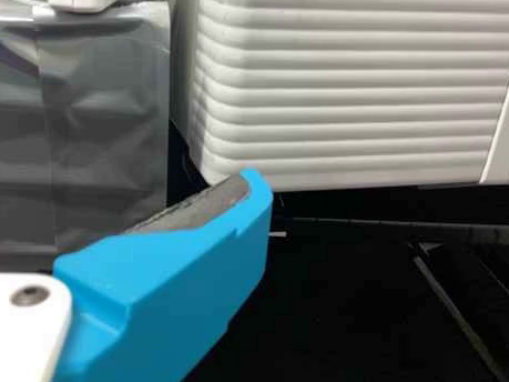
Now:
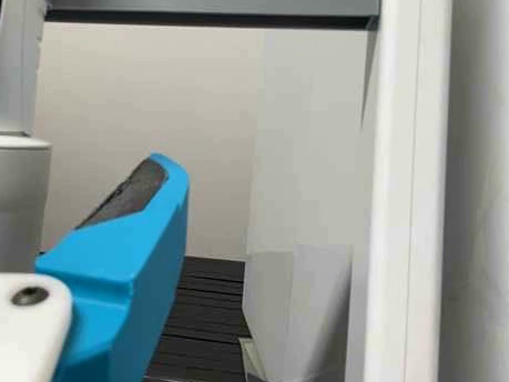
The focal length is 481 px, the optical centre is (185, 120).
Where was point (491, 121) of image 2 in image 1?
out of view
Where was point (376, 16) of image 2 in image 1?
out of view
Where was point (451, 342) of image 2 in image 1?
out of view
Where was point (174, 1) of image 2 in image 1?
out of view
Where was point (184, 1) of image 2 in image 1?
out of view
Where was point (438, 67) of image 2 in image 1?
out of view
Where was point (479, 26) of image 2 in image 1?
out of view
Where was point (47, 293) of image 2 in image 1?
on the gripper
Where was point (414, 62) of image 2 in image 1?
out of view
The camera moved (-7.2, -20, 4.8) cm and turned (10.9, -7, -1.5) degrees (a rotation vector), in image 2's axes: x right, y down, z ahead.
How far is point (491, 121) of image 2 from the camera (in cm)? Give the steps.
Same point in image 1: out of view, so can't triangulate
Estimated depth ≈ 16.9 cm
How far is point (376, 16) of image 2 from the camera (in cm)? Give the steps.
Same point in image 1: out of view, so can't triangulate
Estimated depth ≈ 16.1 cm
